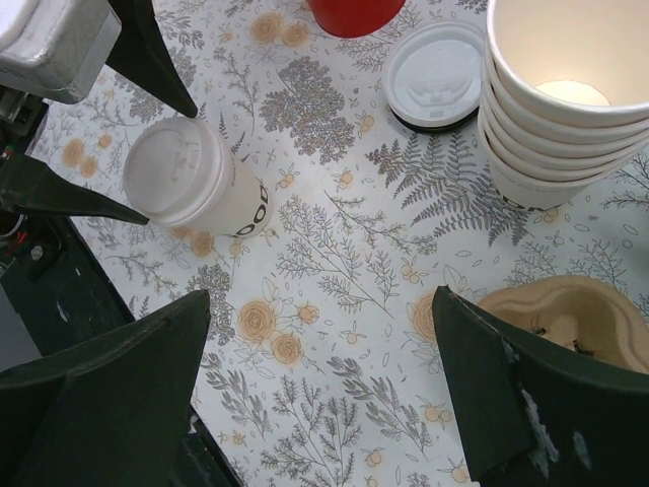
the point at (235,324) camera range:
16 inches
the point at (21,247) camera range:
20 inches
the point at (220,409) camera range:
15 inches
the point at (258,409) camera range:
15 inches
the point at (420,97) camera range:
13 inches
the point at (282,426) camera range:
14 inches
